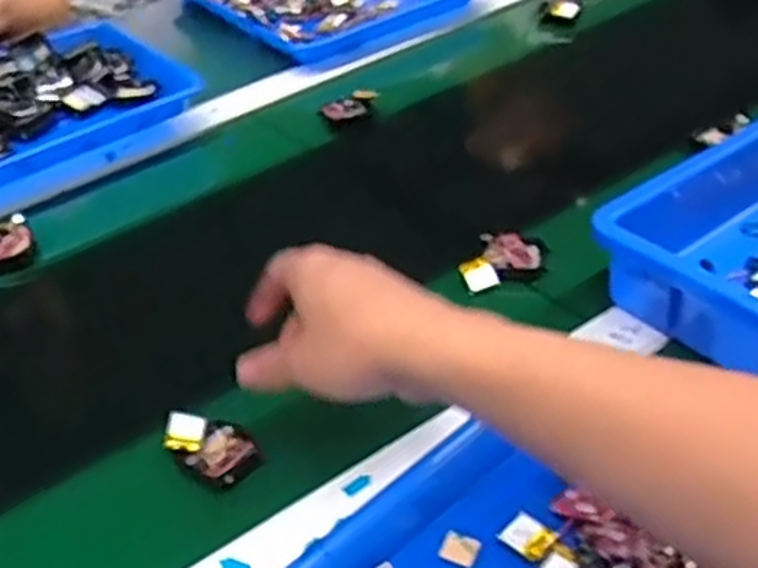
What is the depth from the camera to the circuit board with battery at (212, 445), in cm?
51.4
